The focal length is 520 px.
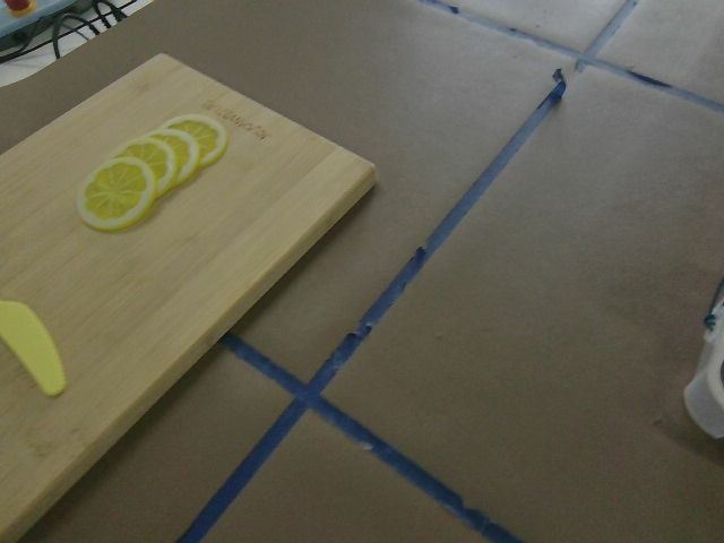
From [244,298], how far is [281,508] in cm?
12.4

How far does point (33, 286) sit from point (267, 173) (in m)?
0.170

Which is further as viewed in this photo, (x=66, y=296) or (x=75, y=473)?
(x=66, y=296)

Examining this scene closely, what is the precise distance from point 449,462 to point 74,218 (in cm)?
29.7

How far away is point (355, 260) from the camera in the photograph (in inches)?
14.24

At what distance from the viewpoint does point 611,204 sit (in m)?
0.380

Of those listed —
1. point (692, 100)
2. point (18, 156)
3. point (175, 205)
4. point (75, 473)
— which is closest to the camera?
point (75, 473)

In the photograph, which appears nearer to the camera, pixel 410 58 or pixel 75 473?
pixel 75 473

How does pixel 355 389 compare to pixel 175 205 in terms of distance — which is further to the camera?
pixel 175 205

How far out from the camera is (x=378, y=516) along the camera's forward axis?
0.278m

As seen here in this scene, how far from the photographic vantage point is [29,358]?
311 mm

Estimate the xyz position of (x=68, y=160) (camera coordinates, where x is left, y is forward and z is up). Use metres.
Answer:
(0.221, 0.395, 0.086)

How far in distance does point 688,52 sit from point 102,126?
50.6 cm

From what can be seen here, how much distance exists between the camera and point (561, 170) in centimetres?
39.9

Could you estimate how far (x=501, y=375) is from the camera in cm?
31.6

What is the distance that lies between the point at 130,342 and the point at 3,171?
190 mm

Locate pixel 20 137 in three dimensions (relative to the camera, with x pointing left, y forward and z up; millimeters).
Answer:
(285, 438, 114)

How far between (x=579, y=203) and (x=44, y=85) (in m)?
0.469

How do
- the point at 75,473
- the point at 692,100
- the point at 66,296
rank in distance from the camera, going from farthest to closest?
the point at 692,100
the point at 66,296
the point at 75,473

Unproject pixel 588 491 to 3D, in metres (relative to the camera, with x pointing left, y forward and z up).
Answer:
(-0.121, 0.280, -0.117)

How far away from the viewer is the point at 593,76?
45.4cm

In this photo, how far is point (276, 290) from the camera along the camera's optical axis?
1.151 feet

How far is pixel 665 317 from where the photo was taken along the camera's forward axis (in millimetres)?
332
